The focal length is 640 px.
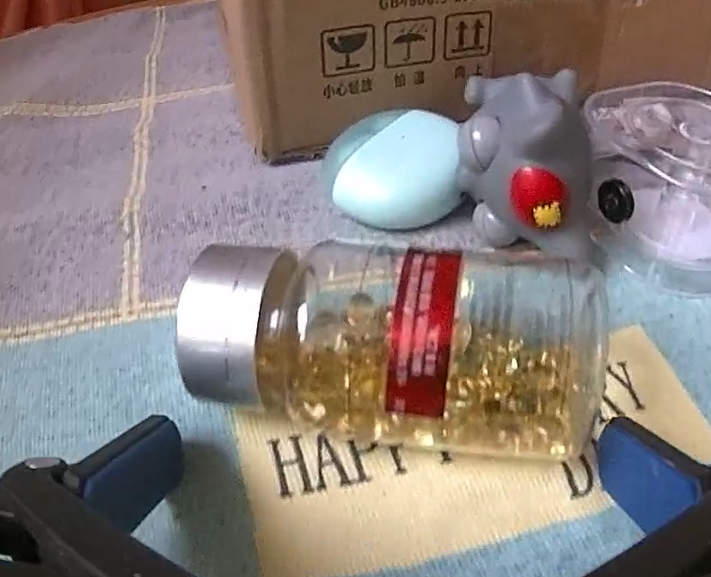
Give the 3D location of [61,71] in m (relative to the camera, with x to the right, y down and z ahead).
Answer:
(-0.168, -0.121, 0.321)

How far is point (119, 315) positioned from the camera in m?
0.190

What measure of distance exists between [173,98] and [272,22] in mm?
106

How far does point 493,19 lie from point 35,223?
19.3cm

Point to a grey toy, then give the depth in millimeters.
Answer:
(532, 163), 173 millimeters

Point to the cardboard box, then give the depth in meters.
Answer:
(484,37), 0.234 meters

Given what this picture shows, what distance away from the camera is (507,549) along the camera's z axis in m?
0.132

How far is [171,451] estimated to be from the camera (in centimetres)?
13.5

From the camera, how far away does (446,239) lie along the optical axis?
0.210m

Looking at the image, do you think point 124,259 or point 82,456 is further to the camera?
point 124,259

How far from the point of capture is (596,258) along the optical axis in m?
0.200

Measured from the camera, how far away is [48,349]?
7.02 inches

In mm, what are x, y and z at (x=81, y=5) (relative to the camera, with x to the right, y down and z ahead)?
(-313, -315, 625)

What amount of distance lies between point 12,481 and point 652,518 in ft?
0.370

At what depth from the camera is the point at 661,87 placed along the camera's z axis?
274mm

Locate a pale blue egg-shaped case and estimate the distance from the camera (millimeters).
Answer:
[389, 180], 205 millimeters

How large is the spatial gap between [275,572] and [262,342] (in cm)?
5.1

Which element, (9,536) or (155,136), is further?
(155,136)

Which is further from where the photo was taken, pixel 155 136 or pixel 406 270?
pixel 155 136

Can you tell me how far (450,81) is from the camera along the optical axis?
243 mm
